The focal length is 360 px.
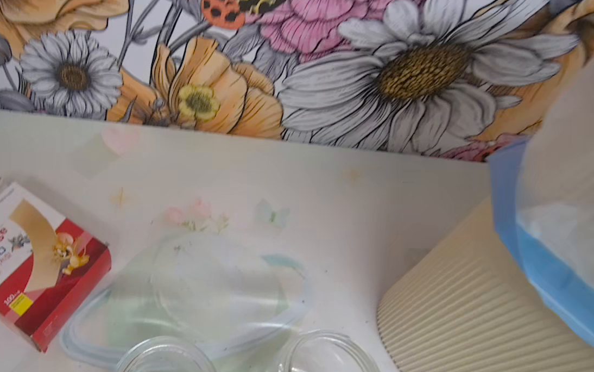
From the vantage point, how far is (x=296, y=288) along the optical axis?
0.421 m

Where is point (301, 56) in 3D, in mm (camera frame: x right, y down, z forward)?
(-2, -146, 469)

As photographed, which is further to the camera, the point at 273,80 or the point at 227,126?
the point at 227,126

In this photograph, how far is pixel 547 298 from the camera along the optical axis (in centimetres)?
24.8

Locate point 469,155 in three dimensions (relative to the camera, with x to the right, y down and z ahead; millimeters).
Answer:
(259, -43, 677)

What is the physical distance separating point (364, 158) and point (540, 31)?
0.229 m

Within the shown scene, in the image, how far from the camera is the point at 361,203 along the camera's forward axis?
0.534 meters

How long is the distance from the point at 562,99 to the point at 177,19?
13.18 inches

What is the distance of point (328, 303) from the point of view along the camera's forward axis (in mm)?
425

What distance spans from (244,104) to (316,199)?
0.505 ft

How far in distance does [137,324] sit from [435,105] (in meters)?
0.477

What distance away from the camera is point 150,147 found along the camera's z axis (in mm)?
461

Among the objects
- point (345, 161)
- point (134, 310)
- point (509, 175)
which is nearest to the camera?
point (509, 175)

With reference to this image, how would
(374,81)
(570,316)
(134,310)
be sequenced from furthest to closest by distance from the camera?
1. (374,81)
2. (134,310)
3. (570,316)

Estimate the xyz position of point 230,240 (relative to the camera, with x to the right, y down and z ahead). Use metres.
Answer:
(-0.082, 0.061, 0.428)

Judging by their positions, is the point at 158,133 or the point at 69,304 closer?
the point at 69,304

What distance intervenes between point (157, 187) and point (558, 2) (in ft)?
1.602

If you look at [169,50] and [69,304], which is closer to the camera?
[69,304]

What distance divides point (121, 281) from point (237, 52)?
0.930 ft

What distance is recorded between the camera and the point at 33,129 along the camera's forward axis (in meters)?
0.420

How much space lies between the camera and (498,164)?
300 mm

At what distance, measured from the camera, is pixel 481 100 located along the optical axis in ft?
1.927

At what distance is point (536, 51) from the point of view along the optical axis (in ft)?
1.791
